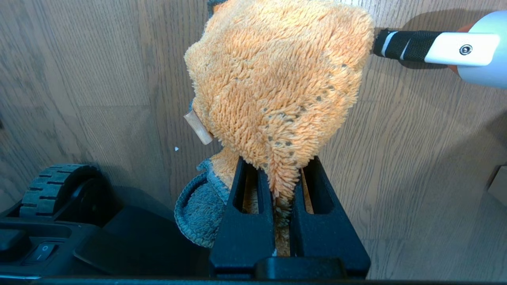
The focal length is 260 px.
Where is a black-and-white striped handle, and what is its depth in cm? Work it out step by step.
Position in the image: (400, 44)
Edges: (406, 60), (408, 31)
Size in the image = sqrt((408 - 406)**2 + (60 - 31)**2) = 29 px
Real size ~ 3.3 cm
Depth = focal length * real size / size in the image = 260 * 3.3 / 29 = 29.6 cm
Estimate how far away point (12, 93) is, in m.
0.42
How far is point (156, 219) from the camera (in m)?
0.51
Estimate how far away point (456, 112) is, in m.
0.41
